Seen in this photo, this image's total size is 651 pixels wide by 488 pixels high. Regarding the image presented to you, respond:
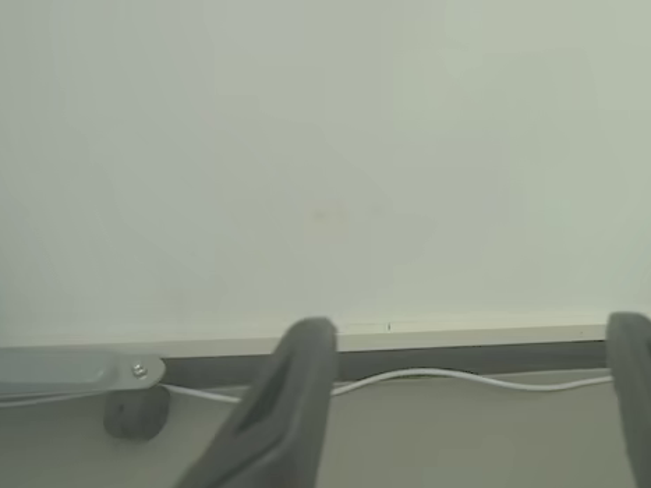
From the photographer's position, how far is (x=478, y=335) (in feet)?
2.322

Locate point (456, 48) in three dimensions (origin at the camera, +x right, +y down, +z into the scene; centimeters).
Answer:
(10.6, -15.8, 54.7)

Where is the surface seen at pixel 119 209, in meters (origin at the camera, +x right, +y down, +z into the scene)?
(-0.178, -0.029, 0.664)

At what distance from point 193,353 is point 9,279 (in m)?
0.181

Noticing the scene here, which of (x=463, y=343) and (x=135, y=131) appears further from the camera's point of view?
(x=463, y=343)

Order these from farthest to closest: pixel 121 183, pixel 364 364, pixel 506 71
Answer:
pixel 364 364
pixel 121 183
pixel 506 71

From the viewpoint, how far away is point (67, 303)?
0.735 metres

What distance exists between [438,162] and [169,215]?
249 millimetres

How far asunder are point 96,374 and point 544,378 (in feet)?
1.504

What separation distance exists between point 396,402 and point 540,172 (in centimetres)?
28.9

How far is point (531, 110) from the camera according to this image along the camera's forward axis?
22.44 inches

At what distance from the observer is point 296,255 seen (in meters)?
0.679

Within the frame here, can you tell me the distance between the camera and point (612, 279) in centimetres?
66.6

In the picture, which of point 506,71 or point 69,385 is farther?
point 69,385

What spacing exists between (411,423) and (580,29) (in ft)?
1.353

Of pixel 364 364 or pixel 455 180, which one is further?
pixel 364 364

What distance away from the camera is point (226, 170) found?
2.069ft

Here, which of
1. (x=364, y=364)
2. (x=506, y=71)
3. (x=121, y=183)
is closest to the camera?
(x=506, y=71)

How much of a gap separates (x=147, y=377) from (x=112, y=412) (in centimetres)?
4.5

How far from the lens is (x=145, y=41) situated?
570 millimetres

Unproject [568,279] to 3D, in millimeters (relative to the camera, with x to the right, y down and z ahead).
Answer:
(250, 36, 670)

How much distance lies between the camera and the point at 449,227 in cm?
64.5

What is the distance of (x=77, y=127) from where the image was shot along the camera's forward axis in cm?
62.0
